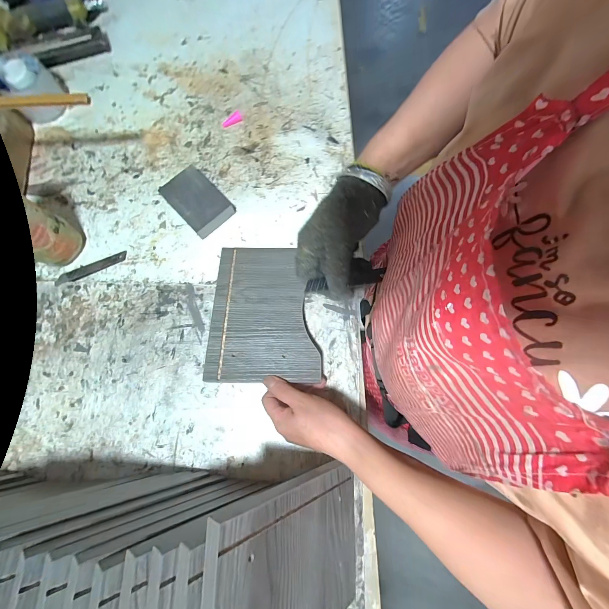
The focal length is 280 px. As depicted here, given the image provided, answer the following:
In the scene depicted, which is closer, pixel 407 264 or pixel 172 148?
pixel 407 264

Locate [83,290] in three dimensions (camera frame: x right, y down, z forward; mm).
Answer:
(-324, -20, 409)

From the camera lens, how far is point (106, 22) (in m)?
0.544

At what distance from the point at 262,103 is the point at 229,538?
23.97 inches

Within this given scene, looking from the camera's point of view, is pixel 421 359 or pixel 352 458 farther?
pixel 352 458

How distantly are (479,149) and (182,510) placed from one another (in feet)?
1.271

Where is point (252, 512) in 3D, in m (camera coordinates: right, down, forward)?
(-0.041, 0.167, 0.224)

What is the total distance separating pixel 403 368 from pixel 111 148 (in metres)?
0.586

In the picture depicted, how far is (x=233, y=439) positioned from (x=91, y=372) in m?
0.219

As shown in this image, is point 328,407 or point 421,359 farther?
point 328,407

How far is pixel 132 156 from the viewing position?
0.480m

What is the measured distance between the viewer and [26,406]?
1.227 feet

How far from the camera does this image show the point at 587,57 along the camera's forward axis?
0.132 meters

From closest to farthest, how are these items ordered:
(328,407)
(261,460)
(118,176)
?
(328,407)
(261,460)
(118,176)

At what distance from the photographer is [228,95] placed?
0.504 meters

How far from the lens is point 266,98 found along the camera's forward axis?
0.500 metres

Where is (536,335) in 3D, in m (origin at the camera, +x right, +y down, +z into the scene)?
(0.114, 0.015, 0.137)

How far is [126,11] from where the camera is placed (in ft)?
1.797

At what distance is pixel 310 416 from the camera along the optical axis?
0.294 meters

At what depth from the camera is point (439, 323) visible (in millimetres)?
153

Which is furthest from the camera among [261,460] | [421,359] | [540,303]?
[261,460]

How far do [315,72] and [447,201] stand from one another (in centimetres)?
47.5

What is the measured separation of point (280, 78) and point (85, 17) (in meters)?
0.391
